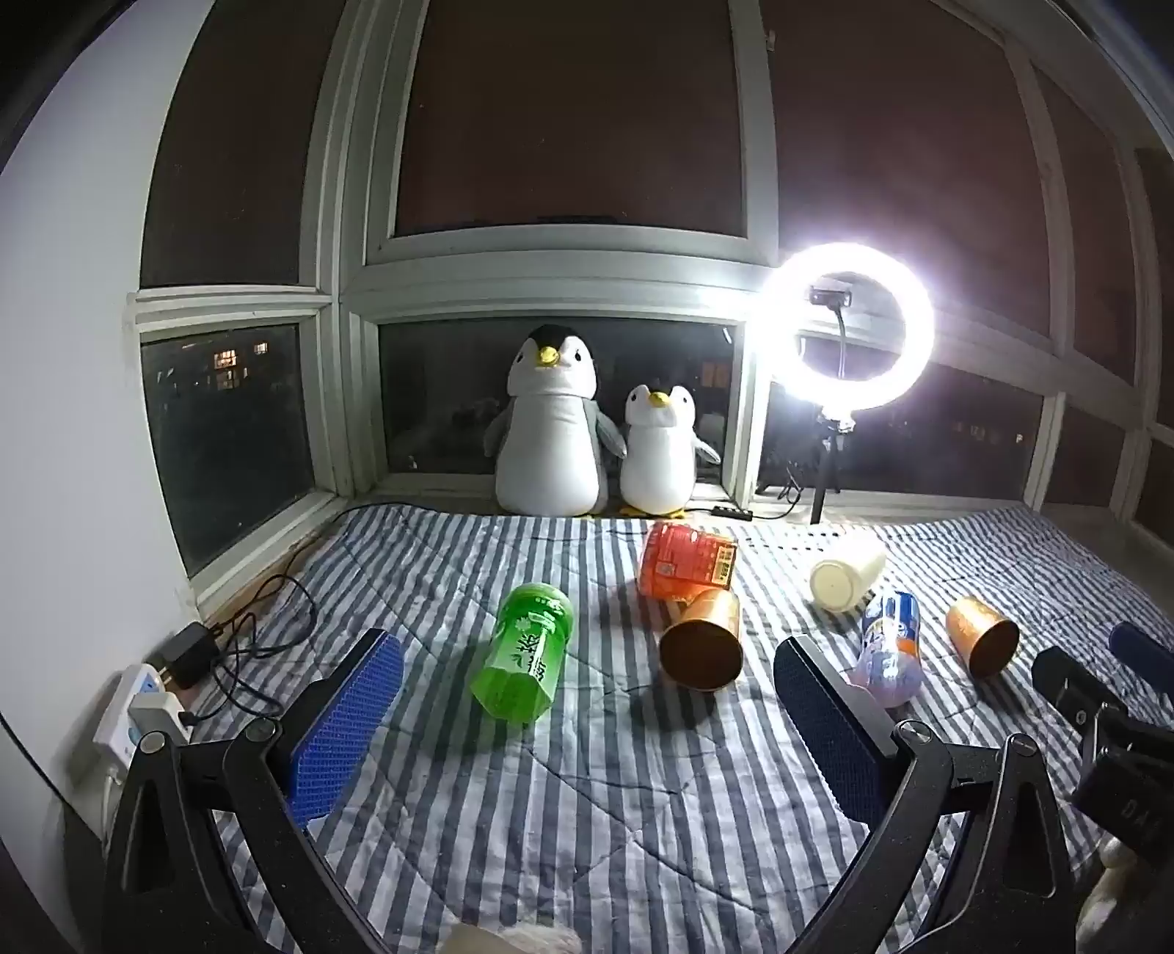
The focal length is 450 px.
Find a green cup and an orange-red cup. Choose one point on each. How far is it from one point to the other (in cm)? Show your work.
Green cup: at (522, 646), depth: about 34.7 cm
Orange-red cup: at (686, 561), depth: about 47.3 cm
Difference in the image plane: about 16.6 cm
Depth difference = 47.3 - 34.7 = 12.6 cm
Total distance = sqrt(difference in the image plane^2 + depth difference^2) = sqrt(16.6^2 + 12.6^2) = 20.8 cm
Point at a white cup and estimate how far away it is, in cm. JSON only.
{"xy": [847, 572], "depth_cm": 45.9}
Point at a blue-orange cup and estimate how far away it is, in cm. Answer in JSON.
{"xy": [888, 649], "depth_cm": 32.7}
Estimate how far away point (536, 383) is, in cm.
66.9
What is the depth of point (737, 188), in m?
0.619
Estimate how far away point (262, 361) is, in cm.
58.2
